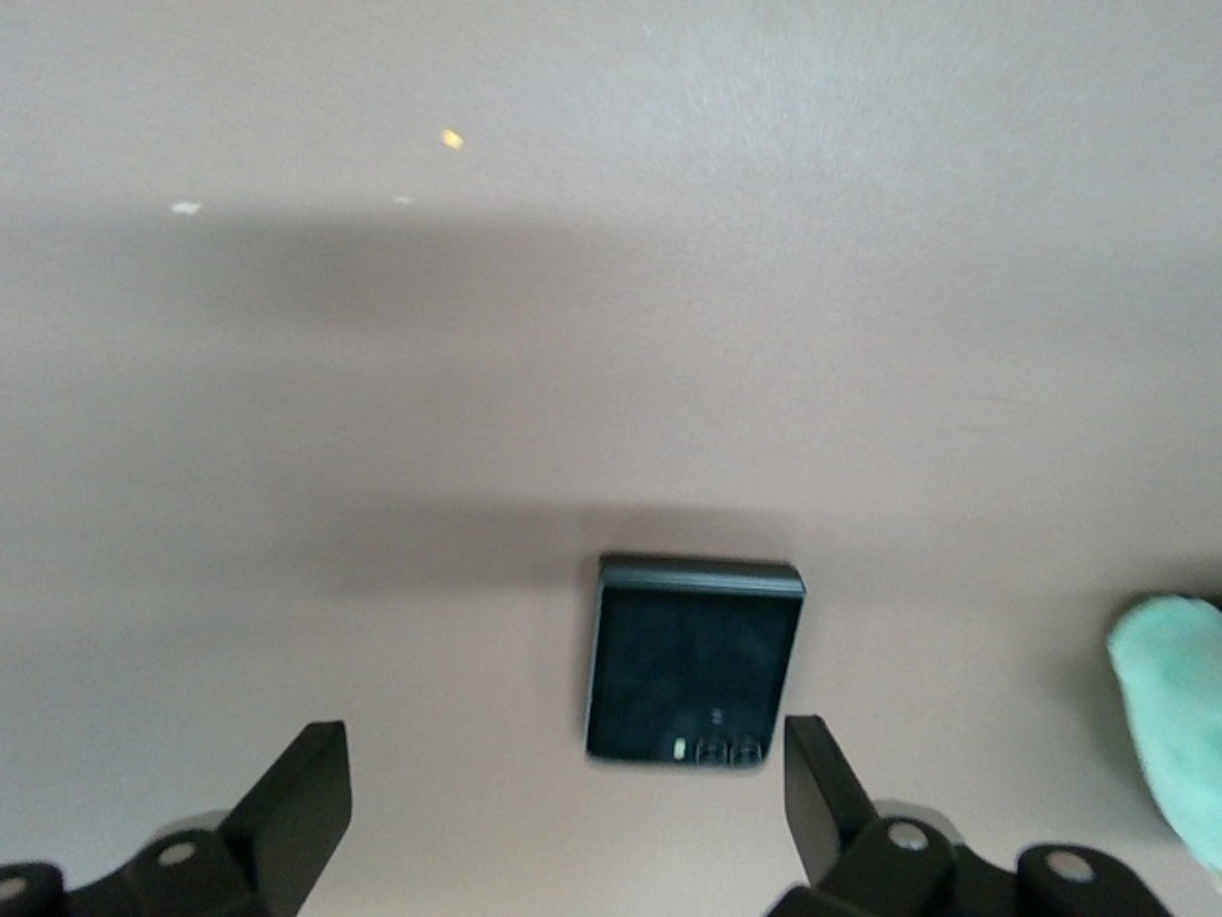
Am I right that the phone is wider than 40 millimeters?
yes
i need the depth for the green toy
Answer in a sentence.
Its depth is about 248 millimeters.
From where this photo was taken, how far away is the phone? Answer in a sentence.
That's 263 millimeters.
Distance between the green toy seen at x=1173, y=717 and the phone seen at x=694, y=660 please
Tell me briefly.
Close to 162 millimeters.
